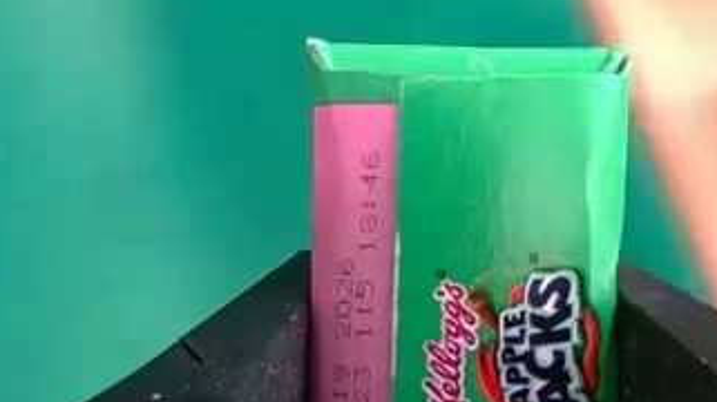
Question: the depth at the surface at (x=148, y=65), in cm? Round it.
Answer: Approximately 44 cm.

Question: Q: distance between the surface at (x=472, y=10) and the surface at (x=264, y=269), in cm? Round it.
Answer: Approximately 21 cm.

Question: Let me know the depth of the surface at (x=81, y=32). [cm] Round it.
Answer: Approximately 44 cm.

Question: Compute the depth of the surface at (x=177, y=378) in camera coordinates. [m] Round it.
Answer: Approximately 0.07 m.

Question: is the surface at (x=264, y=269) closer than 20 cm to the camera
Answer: No.

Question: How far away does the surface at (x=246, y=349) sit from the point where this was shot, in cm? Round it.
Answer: Approximately 8 cm.

